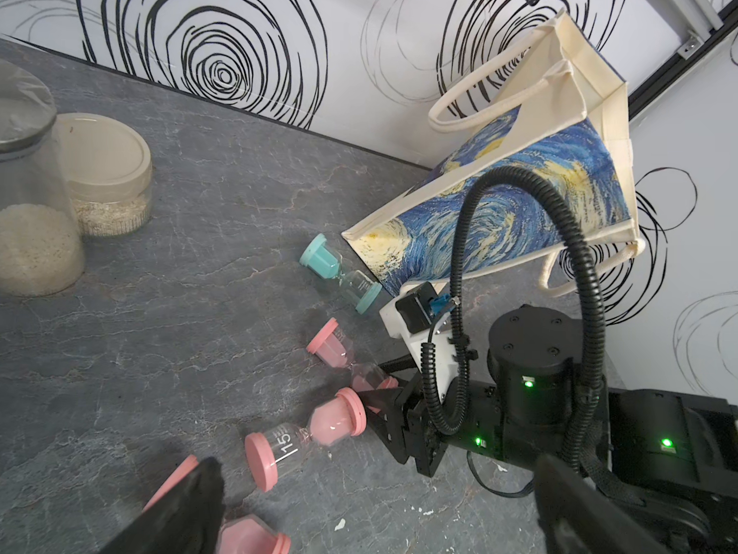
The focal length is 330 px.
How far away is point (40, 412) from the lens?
24.8cm

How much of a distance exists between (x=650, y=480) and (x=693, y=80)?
78.5cm

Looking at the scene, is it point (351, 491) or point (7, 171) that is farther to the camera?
point (351, 491)

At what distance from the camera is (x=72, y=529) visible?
0.745 ft

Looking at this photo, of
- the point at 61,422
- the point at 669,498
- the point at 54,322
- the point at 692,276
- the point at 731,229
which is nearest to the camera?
the point at 669,498

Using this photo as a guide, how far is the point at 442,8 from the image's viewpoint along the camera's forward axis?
1.650ft

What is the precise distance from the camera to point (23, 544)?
215mm

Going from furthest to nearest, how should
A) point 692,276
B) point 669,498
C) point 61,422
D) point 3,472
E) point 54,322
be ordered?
point 692,276 > point 54,322 > point 61,422 > point 3,472 > point 669,498

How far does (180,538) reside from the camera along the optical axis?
75mm

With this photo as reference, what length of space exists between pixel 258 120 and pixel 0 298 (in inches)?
14.57

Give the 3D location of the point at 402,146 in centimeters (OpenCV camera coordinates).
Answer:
(7.0, -25.0, 68.4)

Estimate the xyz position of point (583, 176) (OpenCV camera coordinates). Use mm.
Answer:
(212, -93, 323)

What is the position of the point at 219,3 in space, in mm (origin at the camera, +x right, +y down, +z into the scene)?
(-196, -337, 445)

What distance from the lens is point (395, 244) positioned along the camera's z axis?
1.558 ft

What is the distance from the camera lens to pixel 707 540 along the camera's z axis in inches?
7.36

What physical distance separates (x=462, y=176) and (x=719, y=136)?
0.608 meters

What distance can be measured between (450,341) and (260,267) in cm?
23.8

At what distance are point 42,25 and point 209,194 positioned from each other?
28.0cm

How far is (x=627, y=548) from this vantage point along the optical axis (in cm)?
6.0

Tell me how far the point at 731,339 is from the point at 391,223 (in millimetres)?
638

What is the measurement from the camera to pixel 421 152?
2.317 feet

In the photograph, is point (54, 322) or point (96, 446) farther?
point (54, 322)

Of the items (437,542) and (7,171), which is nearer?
(7,171)
